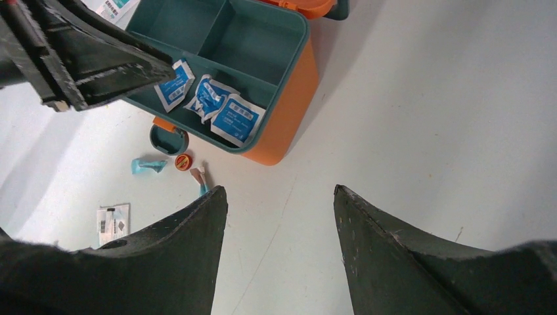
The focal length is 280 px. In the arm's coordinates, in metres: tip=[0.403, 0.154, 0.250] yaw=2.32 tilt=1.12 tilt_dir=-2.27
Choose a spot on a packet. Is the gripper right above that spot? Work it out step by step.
Packet: pixel (236, 121)
Where the gripper would land: (322, 210)
Gap right in the image ~ -0.074 m
Gap up in the image ~ 0.085 m
Image right, in the arm's axes = (cos(yaw), sin(yaw)) = (cos(2.32), sin(2.32)) = (-0.681, 0.732)
Image up, in the arm's axes = (-sin(yaw), cos(yaw)) = (-0.732, -0.681)
Move = gap right * image right + gap up * image up = -0.074 * (-0.681, 0.732) + 0.085 * (-0.732, -0.681) = (-0.012, -0.112) m
Goal = tip + move = (0.403, 0.154) + (-0.012, -0.112) = (0.391, 0.042) m
Length of the move = sqrt((-0.012)**2 + (-0.112)**2) = 0.113 m
Lined up (within 0.02 m)? 0.113 >= 0.02, so no
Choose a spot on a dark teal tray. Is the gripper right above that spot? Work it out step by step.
Dark teal tray: pixel (238, 39)
Where the gripper would land: (322, 210)
Gap right in the image ~ -0.079 m
Gap up in the image ~ 0.188 m
Image right, in the arm's axes = (cos(yaw), sin(yaw)) = (cos(2.32), sin(2.32)) = (-0.681, 0.732)
Image up, in the arm's axes = (-sin(yaw), cos(yaw)) = (-0.732, -0.681)
Move = gap right * image right + gap up * image up = -0.079 * (-0.681, 0.732) + 0.188 * (-0.732, -0.681) = (-0.084, -0.186) m
Goal = tip + move = (0.403, 0.154) + (-0.084, -0.186) = (0.319, -0.032) m
Length of the move = sqrt((-0.084)**2 + (-0.186)**2) = 0.204 m
Lined up (within 0.02 m)? 0.204 >= 0.02, so no
